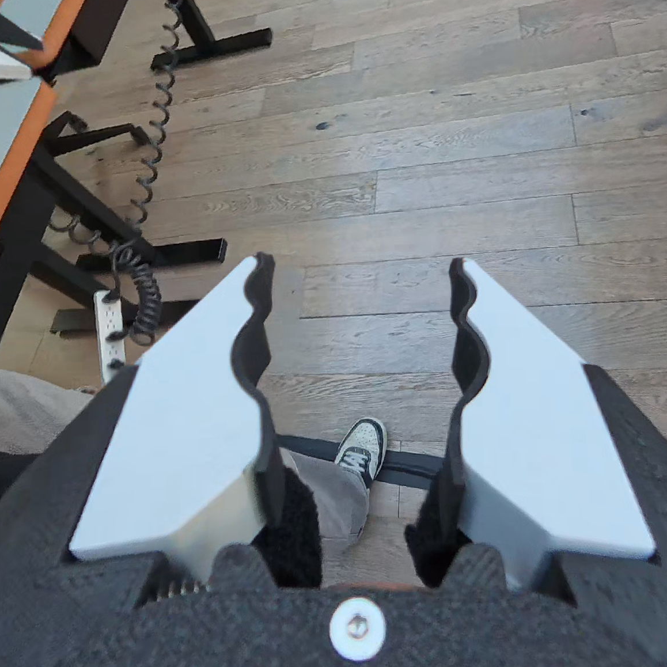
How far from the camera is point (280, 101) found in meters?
1.71

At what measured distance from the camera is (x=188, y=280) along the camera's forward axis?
150.2 centimetres

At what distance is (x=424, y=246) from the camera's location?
127.5cm

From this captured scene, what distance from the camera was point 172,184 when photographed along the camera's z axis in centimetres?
171.0

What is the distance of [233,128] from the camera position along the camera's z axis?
172.9 centimetres

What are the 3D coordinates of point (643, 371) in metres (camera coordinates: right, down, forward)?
(0.686, 0.077, 0.981)

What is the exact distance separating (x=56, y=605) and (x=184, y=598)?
1.7 cm

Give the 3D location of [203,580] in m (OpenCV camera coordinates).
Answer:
(-0.018, 0.035, 0.071)

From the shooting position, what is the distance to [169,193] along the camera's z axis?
1.70 metres

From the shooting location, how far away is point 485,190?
1.28 m

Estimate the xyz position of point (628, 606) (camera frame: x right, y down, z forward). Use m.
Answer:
(0.035, 0.032, 0.054)

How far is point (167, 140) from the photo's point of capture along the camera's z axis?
1817 millimetres

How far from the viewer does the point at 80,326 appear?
60.05 inches
